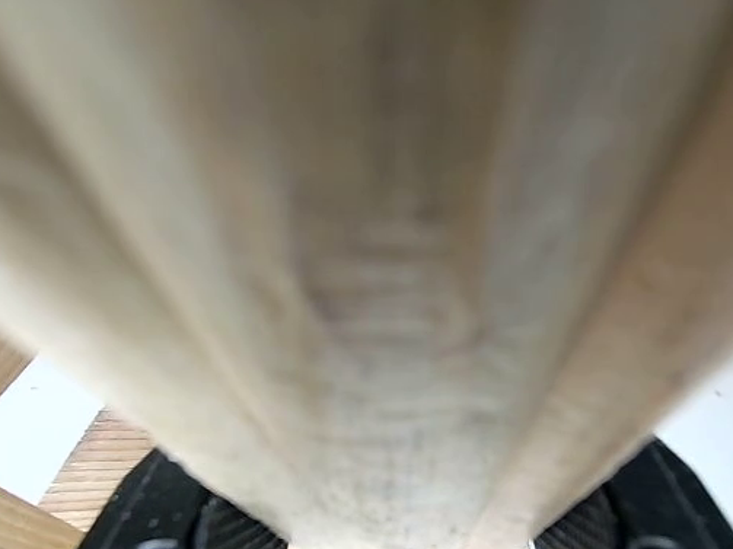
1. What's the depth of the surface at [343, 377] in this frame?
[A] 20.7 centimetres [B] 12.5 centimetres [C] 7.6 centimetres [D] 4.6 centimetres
[D] 4.6 centimetres
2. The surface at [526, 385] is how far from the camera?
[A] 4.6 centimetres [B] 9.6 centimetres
[A] 4.6 centimetres
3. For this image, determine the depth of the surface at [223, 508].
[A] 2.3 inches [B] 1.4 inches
[A] 2.3 inches
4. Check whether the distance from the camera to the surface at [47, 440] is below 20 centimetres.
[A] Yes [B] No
[B] No
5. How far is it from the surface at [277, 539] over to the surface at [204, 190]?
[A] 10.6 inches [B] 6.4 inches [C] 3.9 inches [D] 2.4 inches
[D] 2.4 inches
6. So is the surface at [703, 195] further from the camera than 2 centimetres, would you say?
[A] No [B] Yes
[B] Yes
